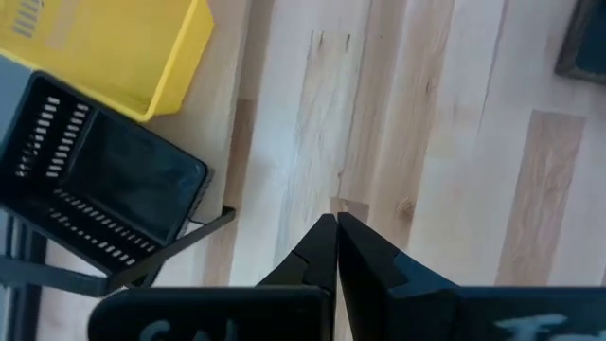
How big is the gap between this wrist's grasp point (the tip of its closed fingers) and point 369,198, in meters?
0.207

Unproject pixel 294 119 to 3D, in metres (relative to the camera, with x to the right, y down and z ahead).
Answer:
(-0.012, -0.055, 0.316)

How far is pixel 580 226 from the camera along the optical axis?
0.284 meters

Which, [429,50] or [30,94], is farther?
[429,50]

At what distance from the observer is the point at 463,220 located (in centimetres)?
29.8

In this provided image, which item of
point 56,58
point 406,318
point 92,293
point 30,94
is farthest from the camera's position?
point 56,58

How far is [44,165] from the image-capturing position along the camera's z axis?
0.880 feet

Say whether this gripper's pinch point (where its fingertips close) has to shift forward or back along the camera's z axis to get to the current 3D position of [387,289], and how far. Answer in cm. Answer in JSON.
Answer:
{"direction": "back", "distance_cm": 5.2}

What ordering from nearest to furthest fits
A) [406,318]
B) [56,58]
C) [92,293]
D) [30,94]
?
[406,318] → [92,293] → [30,94] → [56,58]

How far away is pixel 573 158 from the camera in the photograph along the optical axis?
0.927 ft

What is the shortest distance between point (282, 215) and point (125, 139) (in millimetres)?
169

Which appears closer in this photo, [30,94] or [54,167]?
[30,94]

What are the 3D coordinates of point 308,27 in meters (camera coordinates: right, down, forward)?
(0.002, -0.148, 0.310)

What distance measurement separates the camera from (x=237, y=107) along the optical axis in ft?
1.060

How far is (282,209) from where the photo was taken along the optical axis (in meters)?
0.322

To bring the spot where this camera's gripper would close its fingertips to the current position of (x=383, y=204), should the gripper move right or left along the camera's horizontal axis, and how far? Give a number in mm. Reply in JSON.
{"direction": "right", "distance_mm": 68}

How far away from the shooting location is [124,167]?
0.293m

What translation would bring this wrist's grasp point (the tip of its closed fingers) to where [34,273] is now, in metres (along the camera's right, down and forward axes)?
(-0.156, 0.034, 0.053)

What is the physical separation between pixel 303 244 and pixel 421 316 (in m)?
0.039

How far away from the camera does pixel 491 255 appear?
296 mm

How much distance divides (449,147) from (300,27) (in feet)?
0.624

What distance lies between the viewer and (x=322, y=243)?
3.13 inches

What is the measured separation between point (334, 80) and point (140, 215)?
0.232 meters

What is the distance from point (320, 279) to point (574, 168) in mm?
333

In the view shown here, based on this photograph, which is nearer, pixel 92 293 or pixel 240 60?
pixel 92 293

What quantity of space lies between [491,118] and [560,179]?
0.084 m

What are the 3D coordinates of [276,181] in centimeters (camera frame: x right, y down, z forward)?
(-3.0, 0.8, 32.1)
